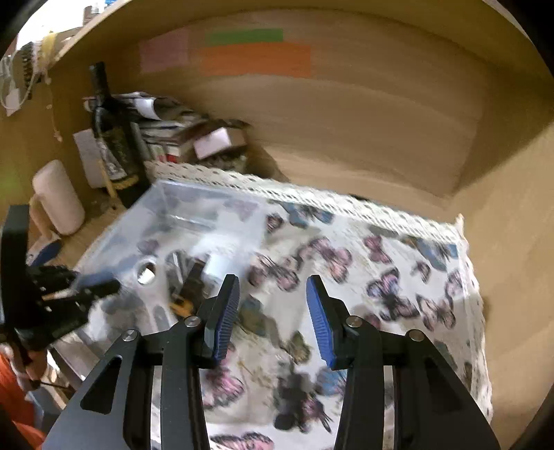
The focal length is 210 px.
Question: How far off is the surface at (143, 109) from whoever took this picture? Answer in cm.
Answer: 27.1

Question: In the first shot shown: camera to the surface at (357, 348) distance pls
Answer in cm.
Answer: 6.2

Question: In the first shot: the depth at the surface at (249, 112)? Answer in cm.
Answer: 35.2

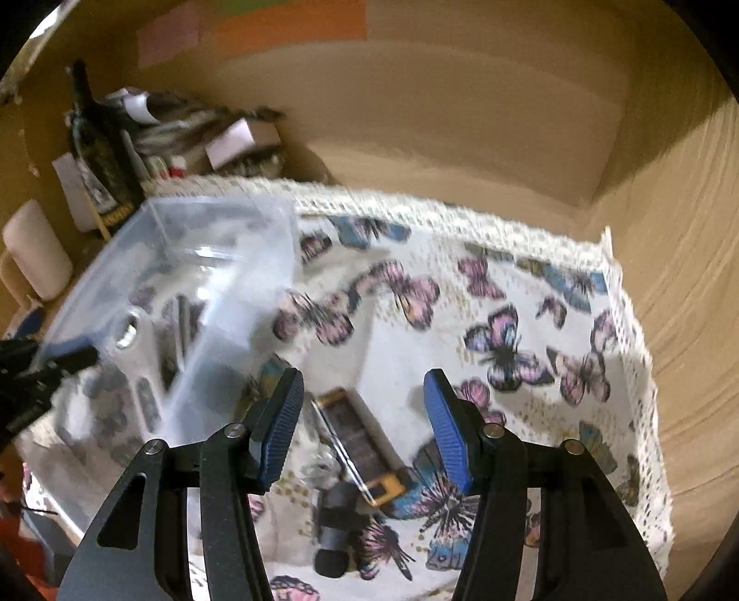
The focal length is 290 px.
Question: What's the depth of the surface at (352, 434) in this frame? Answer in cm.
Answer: 16.0

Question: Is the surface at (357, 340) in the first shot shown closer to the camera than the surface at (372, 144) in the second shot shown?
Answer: Yes

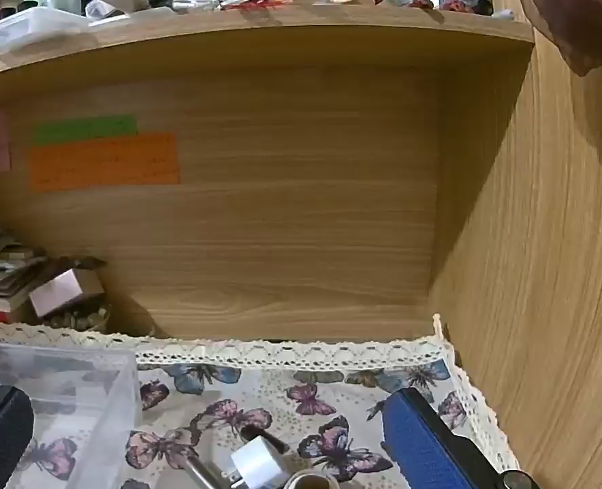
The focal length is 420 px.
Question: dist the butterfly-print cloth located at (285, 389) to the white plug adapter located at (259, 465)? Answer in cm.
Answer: 13.5

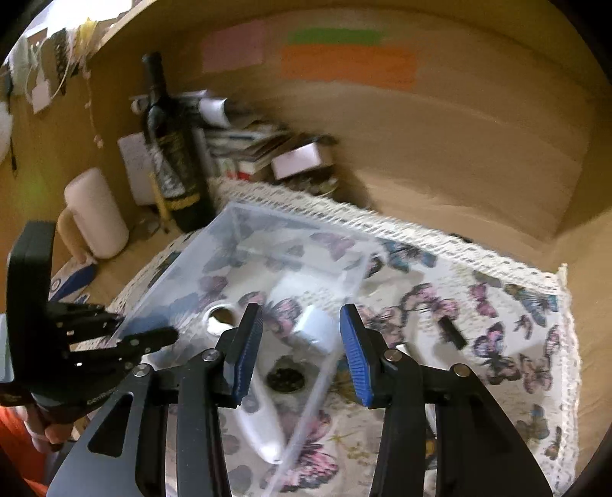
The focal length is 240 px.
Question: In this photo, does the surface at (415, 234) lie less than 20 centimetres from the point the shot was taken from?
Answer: No

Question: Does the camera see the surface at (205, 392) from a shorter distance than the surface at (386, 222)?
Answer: Yes

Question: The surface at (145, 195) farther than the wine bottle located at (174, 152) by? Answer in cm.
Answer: 11.5

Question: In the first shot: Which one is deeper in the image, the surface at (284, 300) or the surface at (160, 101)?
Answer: surface at (160, 101)

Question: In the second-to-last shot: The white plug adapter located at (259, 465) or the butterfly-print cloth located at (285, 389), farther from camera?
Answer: butterfly-print cloth

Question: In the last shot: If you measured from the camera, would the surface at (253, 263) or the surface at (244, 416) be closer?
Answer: surface at (244, 416)

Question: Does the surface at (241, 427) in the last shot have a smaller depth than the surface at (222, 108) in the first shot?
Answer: Yes

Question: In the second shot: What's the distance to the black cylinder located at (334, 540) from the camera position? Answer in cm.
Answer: 11.9

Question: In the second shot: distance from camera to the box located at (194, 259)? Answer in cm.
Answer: 25.2

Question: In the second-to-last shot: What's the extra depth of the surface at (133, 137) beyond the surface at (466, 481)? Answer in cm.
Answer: 39.0

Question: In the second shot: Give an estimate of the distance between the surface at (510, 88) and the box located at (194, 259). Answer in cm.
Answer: 38.4

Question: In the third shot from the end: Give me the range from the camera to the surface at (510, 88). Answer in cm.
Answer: 21.0

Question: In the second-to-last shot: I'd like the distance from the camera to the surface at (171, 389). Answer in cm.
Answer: 40.2

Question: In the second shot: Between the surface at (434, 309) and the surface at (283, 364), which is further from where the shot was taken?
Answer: surface at (434, 309)

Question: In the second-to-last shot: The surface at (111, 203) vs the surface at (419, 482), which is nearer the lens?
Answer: surface at (419, 482)

